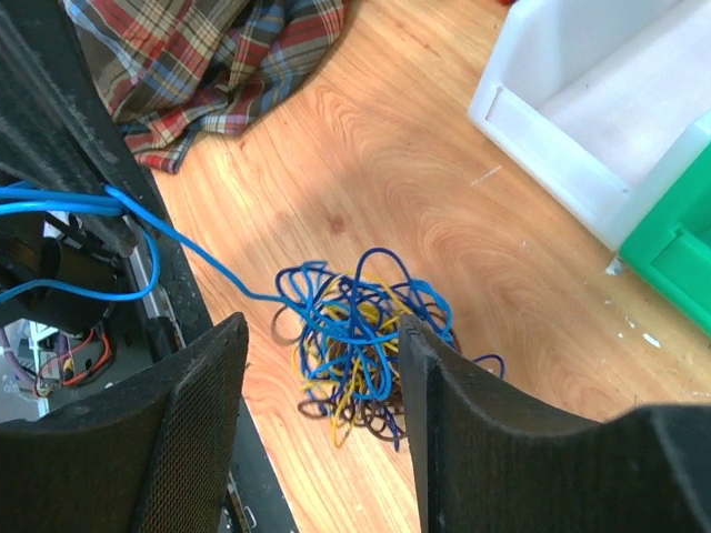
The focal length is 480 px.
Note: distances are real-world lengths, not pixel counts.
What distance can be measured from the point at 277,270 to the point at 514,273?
16.2cm

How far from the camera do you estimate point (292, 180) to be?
0.37 m

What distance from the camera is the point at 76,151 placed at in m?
0.11

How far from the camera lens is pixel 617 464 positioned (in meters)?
0.04

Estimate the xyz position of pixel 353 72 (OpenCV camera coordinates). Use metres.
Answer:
(-0.002, -0.158, 0.388)

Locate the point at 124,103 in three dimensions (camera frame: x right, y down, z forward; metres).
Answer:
(-0.201, -0.142, 0.408)

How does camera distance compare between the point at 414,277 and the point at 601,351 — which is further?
the point at 414,277

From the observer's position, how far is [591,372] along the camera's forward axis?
0.24m

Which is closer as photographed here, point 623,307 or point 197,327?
point 623,307

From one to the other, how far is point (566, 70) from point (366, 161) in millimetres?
140

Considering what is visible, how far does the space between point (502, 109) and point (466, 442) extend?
0.25 m

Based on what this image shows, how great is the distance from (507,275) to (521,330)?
3.3 centimetres

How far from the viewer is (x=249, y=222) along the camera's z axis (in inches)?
14.56

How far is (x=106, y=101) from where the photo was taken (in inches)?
16.65

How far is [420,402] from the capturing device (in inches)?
3.90

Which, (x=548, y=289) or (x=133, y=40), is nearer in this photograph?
(x=548, y=289)

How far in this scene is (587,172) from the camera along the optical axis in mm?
238
